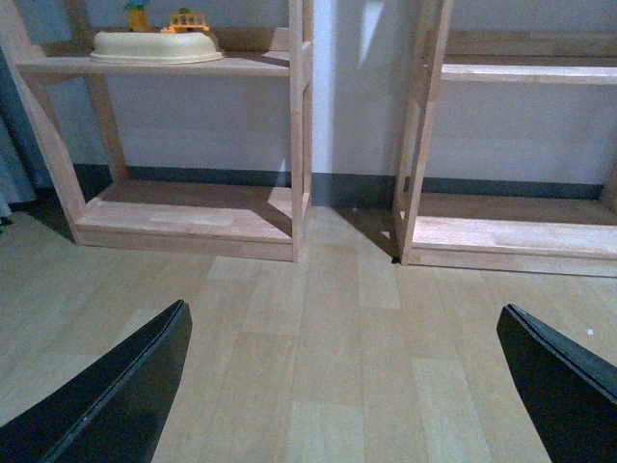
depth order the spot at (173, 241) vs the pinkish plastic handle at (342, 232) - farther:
Not found.
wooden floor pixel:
(318, 347)
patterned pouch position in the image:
No patterned pouch in view.
